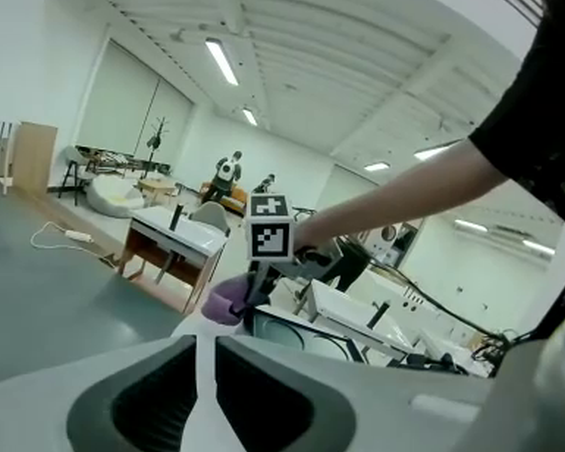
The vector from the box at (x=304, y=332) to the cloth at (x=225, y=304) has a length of 18cm.
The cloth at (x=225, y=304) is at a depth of 35cm.
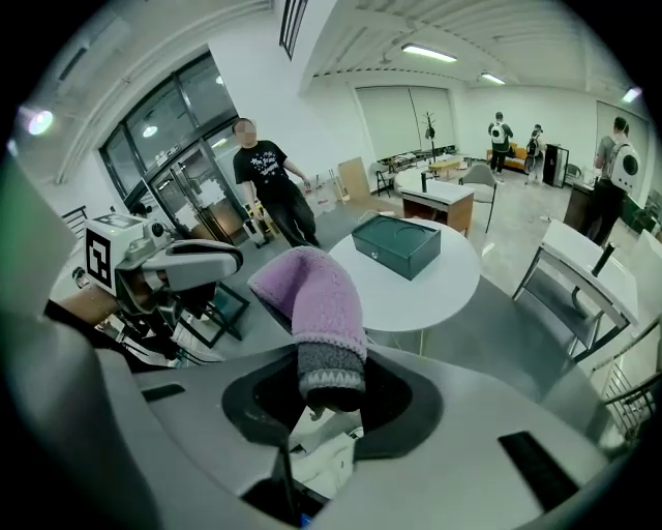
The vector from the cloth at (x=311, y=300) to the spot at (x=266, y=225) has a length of 321cm.
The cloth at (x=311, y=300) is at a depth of 9cm.
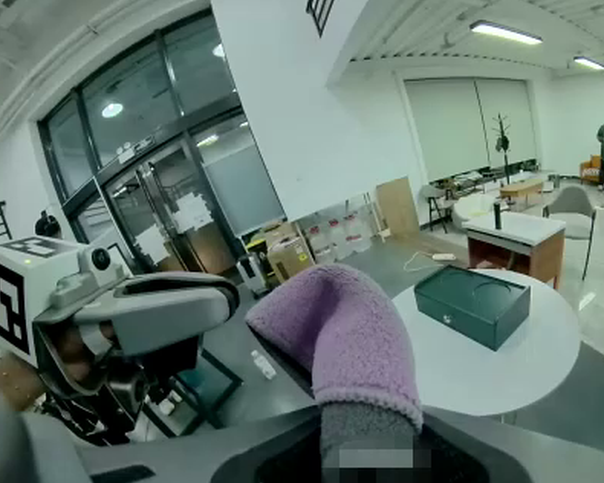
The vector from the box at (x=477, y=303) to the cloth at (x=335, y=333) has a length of 45cm.
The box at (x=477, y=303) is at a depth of 37cm.
